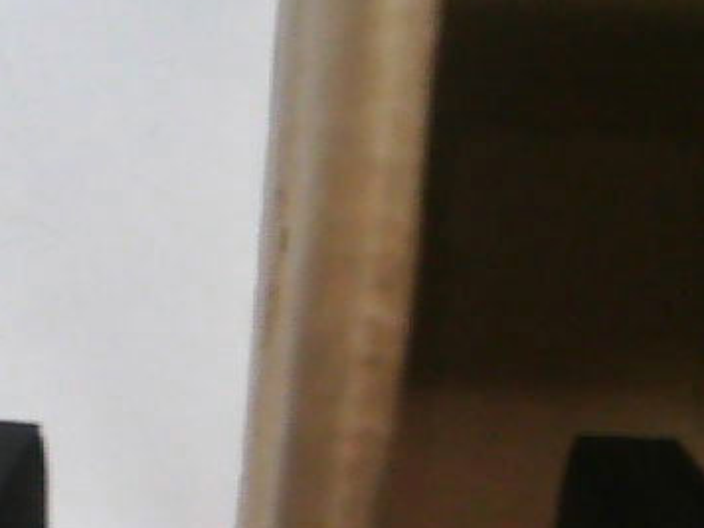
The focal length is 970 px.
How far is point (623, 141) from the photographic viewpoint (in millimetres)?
346

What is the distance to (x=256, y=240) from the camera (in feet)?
1.040

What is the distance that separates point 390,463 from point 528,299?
0.238 feet

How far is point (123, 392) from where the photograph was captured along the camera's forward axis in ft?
1.035

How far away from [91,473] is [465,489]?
12.4 centimetres

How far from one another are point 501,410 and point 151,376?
0.116 metres

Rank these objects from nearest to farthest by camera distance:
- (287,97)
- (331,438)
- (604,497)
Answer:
(331,438) < (604,497) < (287,97)

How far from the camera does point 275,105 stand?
9.47 inches

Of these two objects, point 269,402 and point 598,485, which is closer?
point 598,485

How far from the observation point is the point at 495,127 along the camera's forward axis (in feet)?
1.101

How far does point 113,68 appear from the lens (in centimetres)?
32.5

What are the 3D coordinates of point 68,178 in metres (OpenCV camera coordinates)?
(-0.094, -0.028, 0.318)

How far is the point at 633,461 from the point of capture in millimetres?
117

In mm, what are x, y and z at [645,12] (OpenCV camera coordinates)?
(102, -88, 352)

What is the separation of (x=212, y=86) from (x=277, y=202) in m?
0.097

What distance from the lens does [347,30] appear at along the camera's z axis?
0.099m

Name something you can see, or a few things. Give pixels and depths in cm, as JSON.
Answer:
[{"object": "box", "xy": [343, 354], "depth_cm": 7.3}]
